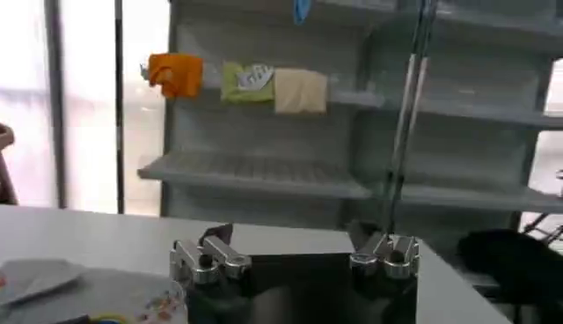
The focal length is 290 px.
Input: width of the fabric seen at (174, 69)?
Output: 18.5 centimeters
